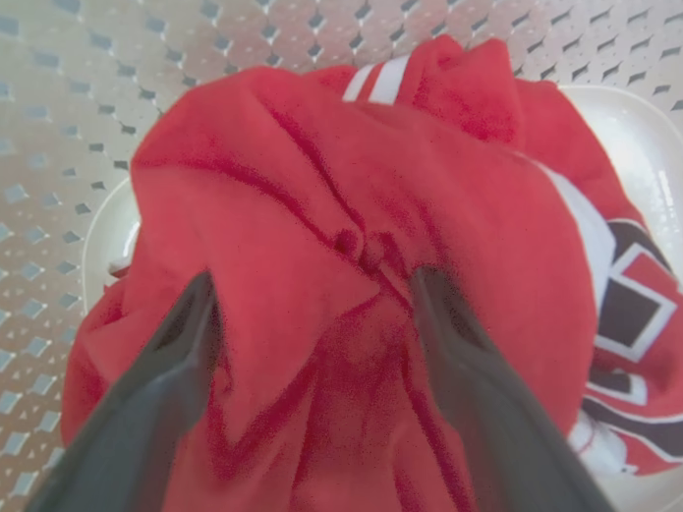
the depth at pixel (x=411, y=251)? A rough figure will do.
4 in

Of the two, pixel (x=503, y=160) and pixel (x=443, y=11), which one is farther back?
pixel (x=443, y=11)

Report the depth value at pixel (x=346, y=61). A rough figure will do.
6 in

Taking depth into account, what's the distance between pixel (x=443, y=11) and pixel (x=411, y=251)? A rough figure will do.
3 in

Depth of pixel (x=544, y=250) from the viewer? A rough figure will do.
4 in

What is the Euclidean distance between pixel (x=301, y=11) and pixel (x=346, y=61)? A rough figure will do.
1 in

